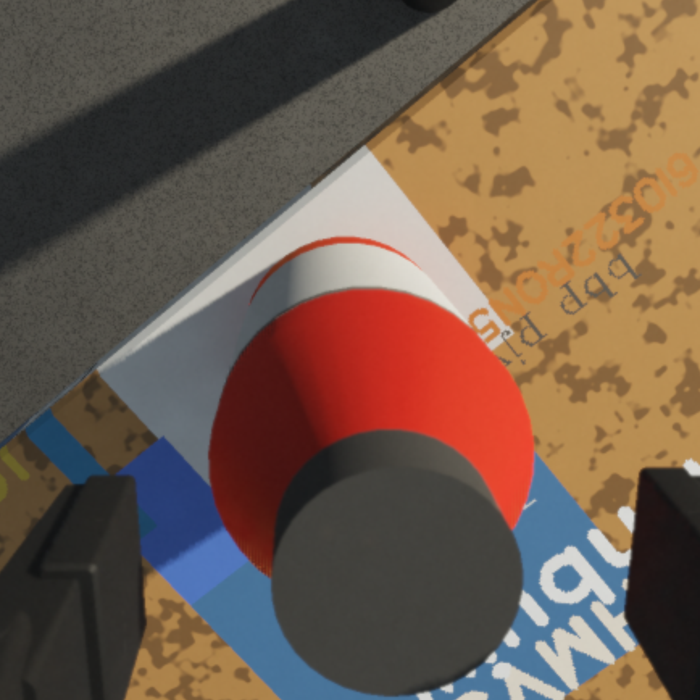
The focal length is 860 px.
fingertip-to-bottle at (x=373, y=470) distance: 2.2 cm
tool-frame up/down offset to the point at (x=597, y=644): Down: 9.5 cm
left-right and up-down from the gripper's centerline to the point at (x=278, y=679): Left: 1.9 cm, down: 10.5 cm
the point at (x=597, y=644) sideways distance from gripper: Right: 7.2 cm
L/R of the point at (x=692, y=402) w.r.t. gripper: Right
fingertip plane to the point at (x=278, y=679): 10.5 cm
